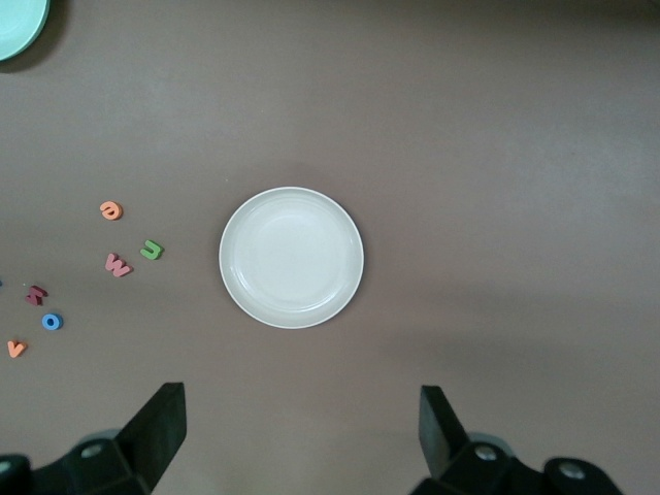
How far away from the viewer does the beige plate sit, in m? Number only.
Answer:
0.569
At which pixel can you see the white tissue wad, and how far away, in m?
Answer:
white tissue wad not visible
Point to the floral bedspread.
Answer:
floral bedspread not visible
